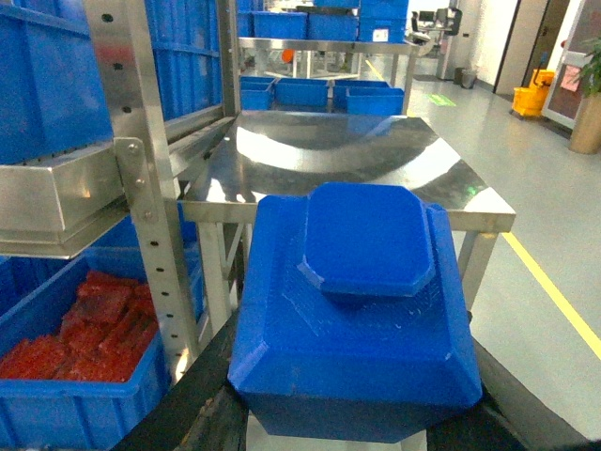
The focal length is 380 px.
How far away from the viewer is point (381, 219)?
0.07 metres

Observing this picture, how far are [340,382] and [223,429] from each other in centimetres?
2.1

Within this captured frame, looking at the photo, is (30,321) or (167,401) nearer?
(167,401)

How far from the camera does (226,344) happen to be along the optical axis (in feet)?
0.24

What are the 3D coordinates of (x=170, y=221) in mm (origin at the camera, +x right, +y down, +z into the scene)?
(-202, -20, 556)

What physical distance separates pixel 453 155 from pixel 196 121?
590mm

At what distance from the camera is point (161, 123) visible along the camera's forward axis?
50.2 centimetres

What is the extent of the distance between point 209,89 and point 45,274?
0.71 metres

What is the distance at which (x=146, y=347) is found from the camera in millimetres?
842

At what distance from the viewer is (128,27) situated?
1.352 ft

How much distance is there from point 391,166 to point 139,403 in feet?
2.14

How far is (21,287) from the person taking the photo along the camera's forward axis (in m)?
1.05

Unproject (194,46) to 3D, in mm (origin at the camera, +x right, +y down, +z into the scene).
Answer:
(-272, -450, 904)

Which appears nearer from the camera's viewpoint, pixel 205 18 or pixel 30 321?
pixel 30 321

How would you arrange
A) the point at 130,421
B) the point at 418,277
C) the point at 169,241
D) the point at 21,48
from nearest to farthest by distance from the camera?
the point at 418,277, the point at 21,48, the point at 169,241, the point at 130,421

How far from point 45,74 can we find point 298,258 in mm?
564

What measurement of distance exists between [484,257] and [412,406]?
2.218 feet

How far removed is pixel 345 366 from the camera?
62 mm

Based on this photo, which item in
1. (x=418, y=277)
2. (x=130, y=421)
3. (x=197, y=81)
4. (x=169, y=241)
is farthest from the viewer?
(x=197, y=81)

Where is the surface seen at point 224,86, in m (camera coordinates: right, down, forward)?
(-0.233, -0.411, 1.053)

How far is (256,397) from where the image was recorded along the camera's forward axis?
66 millimetres

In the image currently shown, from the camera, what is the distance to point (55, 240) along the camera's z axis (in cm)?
41.0

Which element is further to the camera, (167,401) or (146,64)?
(146,64)
